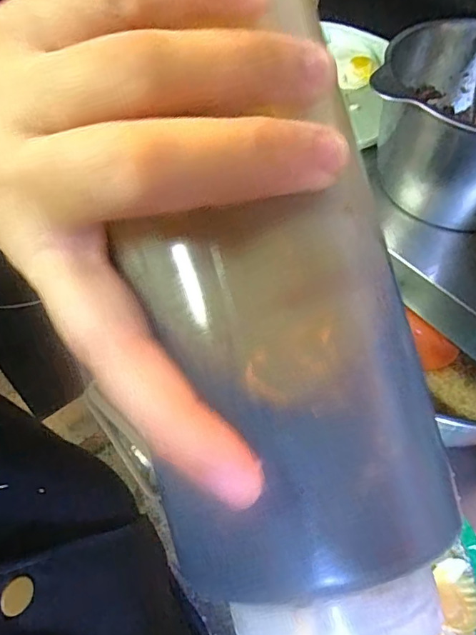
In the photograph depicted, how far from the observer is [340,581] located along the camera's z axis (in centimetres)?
10.1

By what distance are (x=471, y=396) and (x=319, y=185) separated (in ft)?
1.855

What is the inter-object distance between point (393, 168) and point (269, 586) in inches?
15.78

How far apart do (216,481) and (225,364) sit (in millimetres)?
26

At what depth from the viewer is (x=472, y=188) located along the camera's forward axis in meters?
0.386

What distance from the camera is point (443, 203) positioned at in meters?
0.417

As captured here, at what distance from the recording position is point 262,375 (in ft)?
0.359

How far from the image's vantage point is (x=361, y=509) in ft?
0.337

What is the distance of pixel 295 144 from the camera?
0.361 ft

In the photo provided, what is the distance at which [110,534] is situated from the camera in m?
0.245

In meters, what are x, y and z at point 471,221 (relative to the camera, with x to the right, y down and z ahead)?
(0.181, -0.073, 0.402)

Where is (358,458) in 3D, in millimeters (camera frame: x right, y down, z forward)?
(25, 32, 106)

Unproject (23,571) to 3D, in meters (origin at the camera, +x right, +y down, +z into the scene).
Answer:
(-0.095, 0.113, 0.197)

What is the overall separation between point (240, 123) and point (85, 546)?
215 mm

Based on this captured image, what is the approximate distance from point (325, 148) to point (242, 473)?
7.4 cm

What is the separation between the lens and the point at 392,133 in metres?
0.416

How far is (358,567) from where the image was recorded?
0.331 feet

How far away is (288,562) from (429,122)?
364 millimetres
